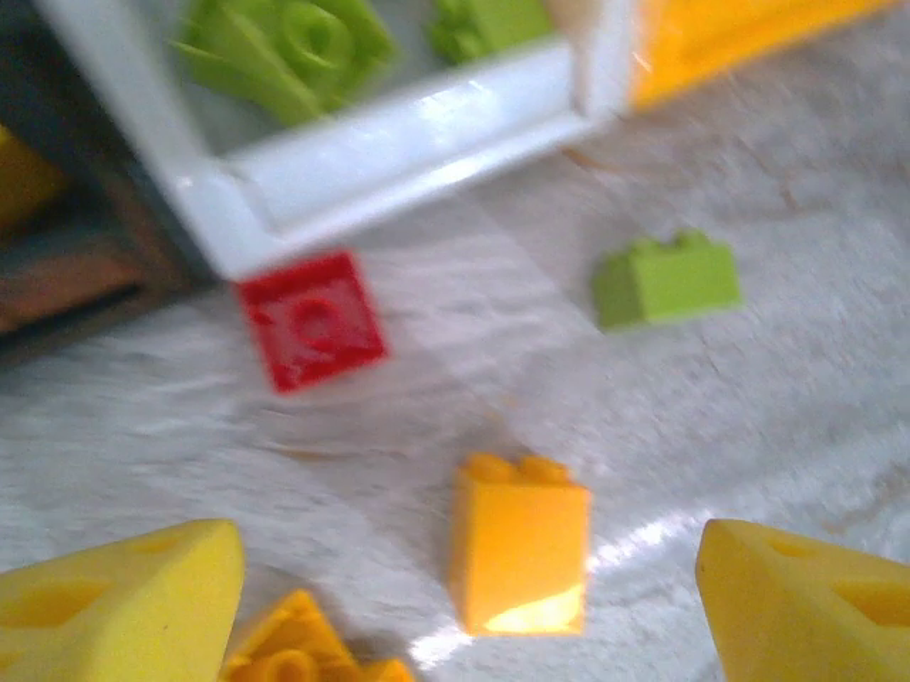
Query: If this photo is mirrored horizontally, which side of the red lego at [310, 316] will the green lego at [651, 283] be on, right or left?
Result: Left.
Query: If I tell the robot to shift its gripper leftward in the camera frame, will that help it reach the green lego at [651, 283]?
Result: No.
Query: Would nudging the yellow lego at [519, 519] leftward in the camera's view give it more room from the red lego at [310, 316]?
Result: No.
